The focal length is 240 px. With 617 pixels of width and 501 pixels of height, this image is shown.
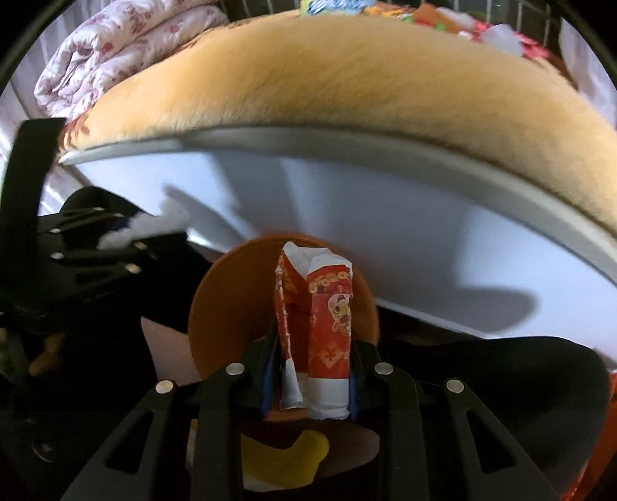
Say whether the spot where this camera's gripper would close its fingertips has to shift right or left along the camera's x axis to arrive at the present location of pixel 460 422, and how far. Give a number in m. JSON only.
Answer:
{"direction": "right", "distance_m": 0.042}

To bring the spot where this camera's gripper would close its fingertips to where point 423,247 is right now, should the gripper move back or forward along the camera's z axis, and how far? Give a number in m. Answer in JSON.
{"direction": "forward", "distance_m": 0.095}

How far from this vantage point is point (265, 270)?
0.361 m

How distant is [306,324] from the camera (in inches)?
4.08

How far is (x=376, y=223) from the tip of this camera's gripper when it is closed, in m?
0.137

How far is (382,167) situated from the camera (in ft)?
0.454

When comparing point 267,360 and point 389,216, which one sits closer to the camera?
point 267,360

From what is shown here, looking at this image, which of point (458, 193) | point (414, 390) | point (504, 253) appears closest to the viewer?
point (414, 390)

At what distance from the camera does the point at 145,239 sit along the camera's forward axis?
125mm

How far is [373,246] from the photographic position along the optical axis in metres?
0.264

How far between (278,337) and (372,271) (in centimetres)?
25.0

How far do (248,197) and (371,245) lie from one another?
0.516 feet

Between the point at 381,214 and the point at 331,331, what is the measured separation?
0.151 metres

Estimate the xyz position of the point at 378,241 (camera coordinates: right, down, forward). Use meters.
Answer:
(0.074, -0.028, 0.252)

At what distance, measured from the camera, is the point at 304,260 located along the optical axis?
0.378ft

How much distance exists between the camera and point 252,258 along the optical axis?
1.078 feet

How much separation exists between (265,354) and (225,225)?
1.130ft

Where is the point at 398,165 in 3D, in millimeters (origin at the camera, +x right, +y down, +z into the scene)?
(54, -63, 130)

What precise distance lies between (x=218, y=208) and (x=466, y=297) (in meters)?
0.382

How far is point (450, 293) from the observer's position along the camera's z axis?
285 mm

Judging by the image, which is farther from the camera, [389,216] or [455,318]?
[455,318]

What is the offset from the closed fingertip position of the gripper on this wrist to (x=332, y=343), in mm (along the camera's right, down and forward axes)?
(7, -8, -44)

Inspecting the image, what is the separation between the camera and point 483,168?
9.6 centimetres

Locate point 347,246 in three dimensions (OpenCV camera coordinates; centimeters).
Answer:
(4.6, -2.6, 29.0)

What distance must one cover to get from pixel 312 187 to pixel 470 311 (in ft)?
0.981

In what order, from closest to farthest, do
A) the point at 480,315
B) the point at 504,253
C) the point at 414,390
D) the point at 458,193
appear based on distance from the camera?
the point at 414,390, the point at 458,193, the point at 504,253, the point at 480,315

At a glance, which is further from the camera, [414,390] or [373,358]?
[373,358]
